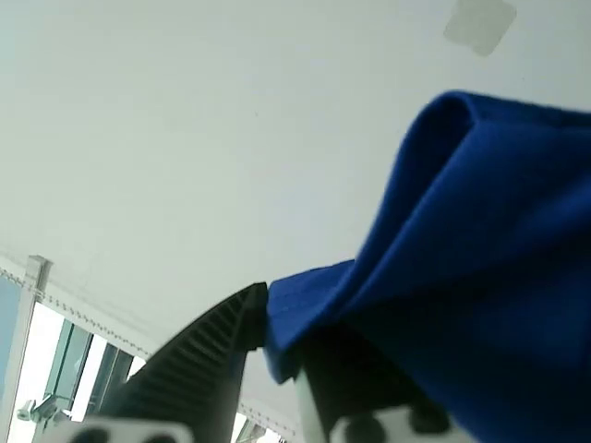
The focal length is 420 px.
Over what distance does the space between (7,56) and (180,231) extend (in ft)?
1.161

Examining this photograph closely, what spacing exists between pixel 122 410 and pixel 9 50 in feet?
2.283

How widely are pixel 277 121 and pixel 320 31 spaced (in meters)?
0.119

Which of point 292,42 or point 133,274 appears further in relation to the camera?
point 133,274

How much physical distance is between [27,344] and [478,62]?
2.675 feet

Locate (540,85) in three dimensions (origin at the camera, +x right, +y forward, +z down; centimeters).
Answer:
(27.8, 46.9, -15.4)

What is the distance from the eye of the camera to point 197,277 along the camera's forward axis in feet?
1.980

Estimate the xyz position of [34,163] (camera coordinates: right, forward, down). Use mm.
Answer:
(-385, 621, -87)

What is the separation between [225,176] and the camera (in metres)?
0.569

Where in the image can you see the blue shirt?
(480, 278)

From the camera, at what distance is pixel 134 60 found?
0.562 m

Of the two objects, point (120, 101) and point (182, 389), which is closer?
point (182, 389)

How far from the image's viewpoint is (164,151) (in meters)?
0.578

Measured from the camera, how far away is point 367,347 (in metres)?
0.103

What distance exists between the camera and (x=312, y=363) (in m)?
0.097

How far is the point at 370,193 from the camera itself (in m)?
0.532

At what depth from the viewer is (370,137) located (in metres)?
0.520

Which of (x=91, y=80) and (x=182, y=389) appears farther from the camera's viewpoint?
(x=91, y=80)
